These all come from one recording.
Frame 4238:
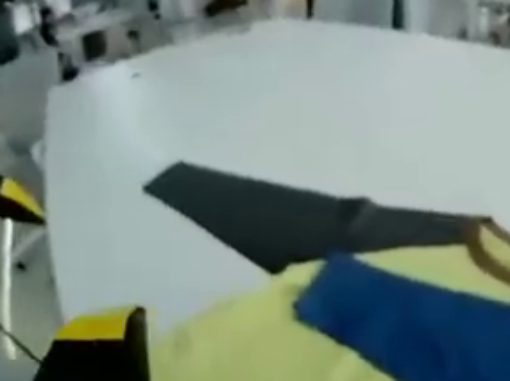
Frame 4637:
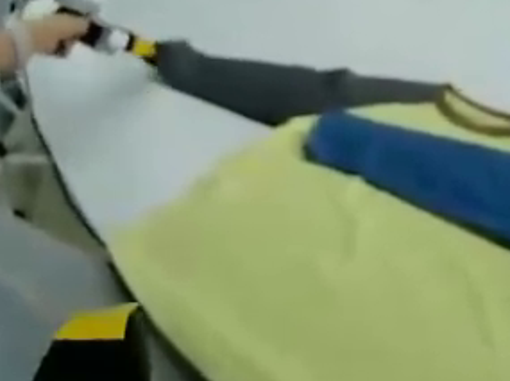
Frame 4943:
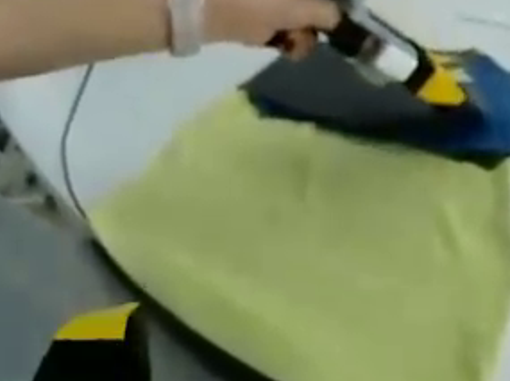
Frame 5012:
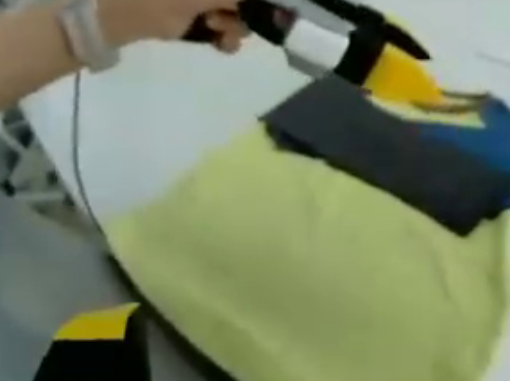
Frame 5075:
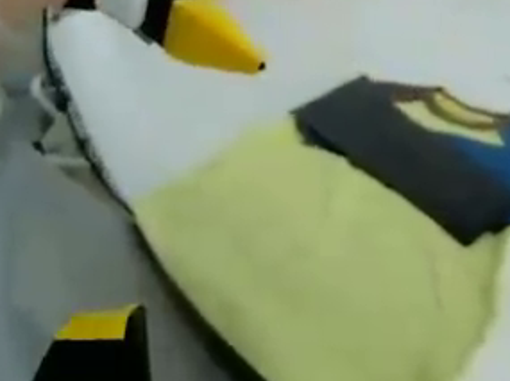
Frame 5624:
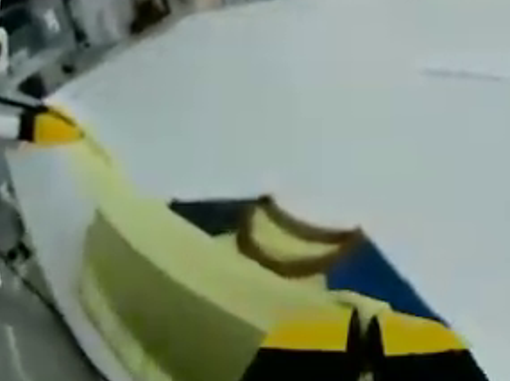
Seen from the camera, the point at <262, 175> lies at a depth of 18 inches.
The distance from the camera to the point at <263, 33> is 40 inches.
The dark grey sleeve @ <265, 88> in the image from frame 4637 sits 20 inches from the camera.
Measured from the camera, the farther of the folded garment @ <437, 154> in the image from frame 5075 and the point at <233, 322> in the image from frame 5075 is the folded garment @ <437, 154> in the image from frame 5075.
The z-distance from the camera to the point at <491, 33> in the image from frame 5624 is 22 inches.
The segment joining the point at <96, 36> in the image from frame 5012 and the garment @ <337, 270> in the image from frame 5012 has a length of 10 inches.
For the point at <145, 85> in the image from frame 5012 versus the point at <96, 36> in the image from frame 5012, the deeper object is the point at <145, 85> in the image from frame 5012.
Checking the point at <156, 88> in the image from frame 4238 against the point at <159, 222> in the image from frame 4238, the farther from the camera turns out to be the point at <156, 88> in the image from frame 4238.
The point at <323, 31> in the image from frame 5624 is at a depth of 33 inches.
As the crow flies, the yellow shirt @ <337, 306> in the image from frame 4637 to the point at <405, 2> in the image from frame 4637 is 27 inches.
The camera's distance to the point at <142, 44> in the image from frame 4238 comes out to 206 inches.
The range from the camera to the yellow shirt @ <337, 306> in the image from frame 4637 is 11 inches.
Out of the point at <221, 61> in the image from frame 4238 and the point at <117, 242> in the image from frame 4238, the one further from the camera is the point at <221, 61> in the image from frame 4238.
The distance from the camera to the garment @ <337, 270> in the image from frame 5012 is 12 inches.
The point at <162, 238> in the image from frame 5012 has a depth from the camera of 15 inches.
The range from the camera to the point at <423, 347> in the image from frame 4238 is 10 inches.
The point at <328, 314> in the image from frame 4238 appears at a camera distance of 13 inches.
